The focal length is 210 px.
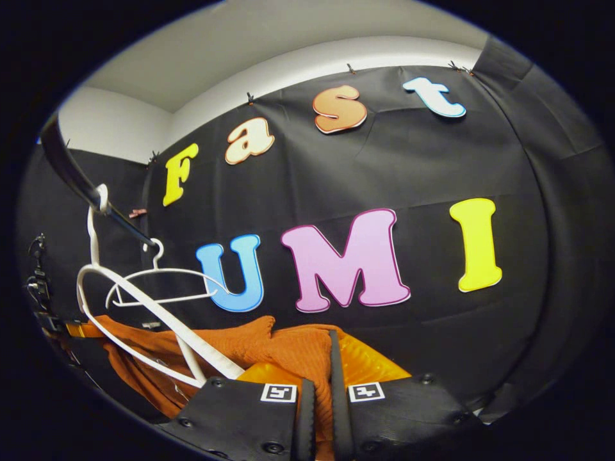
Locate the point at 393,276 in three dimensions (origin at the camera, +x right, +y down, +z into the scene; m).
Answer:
(0.234, 0.141, 0.510)

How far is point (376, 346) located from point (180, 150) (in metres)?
1.333

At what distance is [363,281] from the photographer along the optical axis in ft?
1.775

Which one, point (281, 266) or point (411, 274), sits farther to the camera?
point (281, 266)

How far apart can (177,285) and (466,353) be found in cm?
121.4

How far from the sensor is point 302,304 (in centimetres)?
59.9

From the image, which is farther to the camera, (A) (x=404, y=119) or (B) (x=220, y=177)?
(B) (x=220, y=177)

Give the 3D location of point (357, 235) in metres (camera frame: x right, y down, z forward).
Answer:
(0.139, 0.017, 0.562)

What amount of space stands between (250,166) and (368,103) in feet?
1.716

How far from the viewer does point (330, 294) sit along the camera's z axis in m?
0.573

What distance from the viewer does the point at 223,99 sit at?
1.268 m

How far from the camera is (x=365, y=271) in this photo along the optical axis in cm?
54.1

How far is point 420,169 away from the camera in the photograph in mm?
522

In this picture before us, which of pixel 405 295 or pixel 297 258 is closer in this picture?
pixel 405 295

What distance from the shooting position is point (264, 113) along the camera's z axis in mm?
749

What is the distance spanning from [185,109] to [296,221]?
2.028m

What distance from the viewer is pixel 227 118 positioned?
821 mm

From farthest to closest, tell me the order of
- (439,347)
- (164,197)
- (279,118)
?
(164,197)
(279,118)
(439,347)

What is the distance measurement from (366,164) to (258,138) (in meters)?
0.449

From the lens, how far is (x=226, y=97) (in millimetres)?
1266

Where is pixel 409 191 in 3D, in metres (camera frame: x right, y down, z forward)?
(0.289, -0.130, 0.527)

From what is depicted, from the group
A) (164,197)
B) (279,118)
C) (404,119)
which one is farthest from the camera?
(164,197)

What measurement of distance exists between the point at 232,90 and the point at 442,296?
79.84 inches
